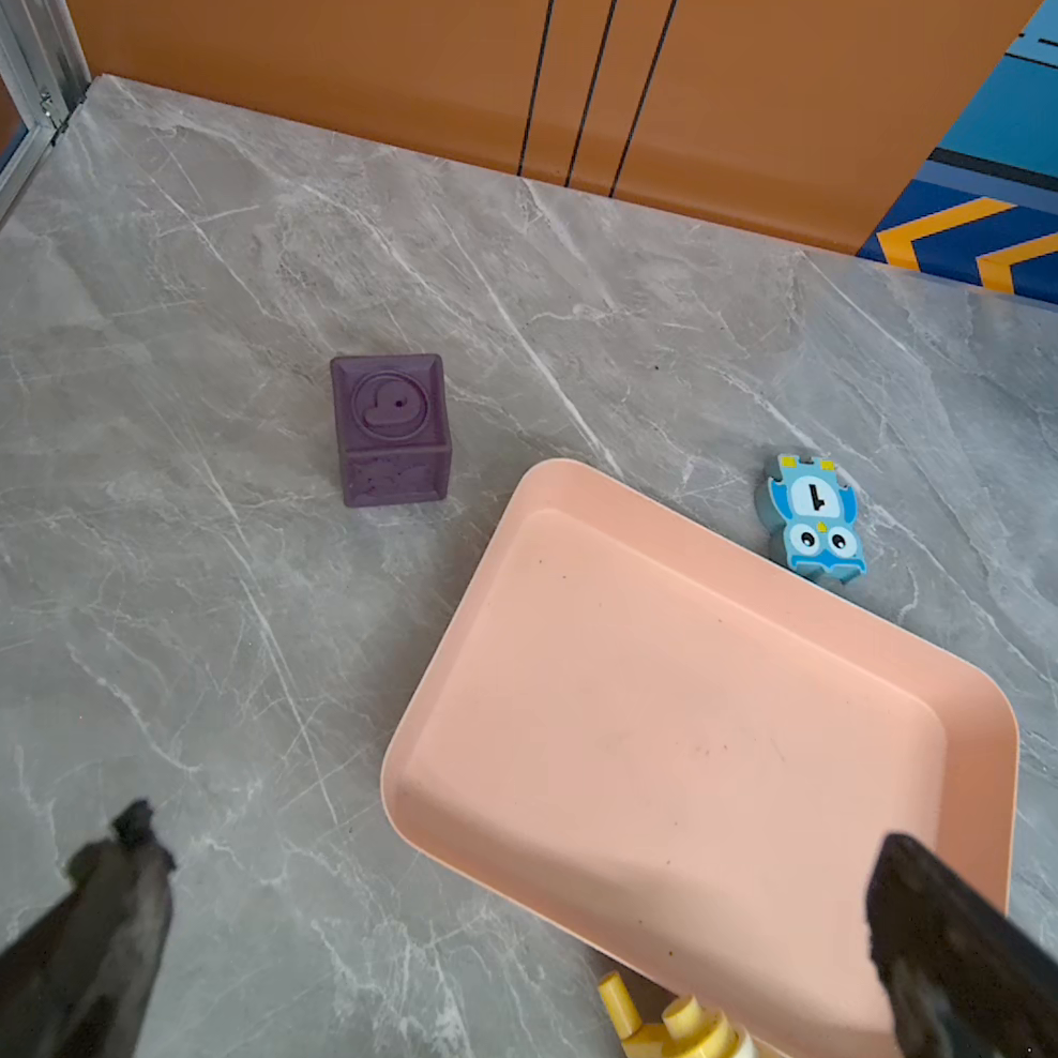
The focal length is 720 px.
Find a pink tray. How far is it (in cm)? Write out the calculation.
Pixel: (673, 739)
Opposite edges: (631, 966), (827, 590)
Size in the image = √((827 − 631)² + (966 − 590)²) = 424 px
Physical size ≈ 18.9 cm
Distance = focal length × physical size / size in the image = 720 × 18.9 / 424 = 32.1 cm
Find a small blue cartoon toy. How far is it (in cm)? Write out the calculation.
Pixel: (809, 502)
Opposite edges: (765, 524), (857, 513)
Size in the image = √((857 − 765)² + (524 − 513)²) = 93 px
Physical size ≈ 5.4 cm
Distance = focal length × physical size / size in the image = 720 × 5.4 / 93 = 41.8 cm
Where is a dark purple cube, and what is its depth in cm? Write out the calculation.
Pixel: (388, 395)
Opposite edges: (336, 433), (447, 423)
Size in the image = √((447 − 336)² + (433 − 423)²) = 111 px
Physical size ≈ 5.3 cm
Distance = focal length × physical size / size in the image = 720 × 5.3 / 111 = 34.4 cm
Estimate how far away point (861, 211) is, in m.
0.536
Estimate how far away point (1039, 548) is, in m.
0.448
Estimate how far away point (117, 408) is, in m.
0.387
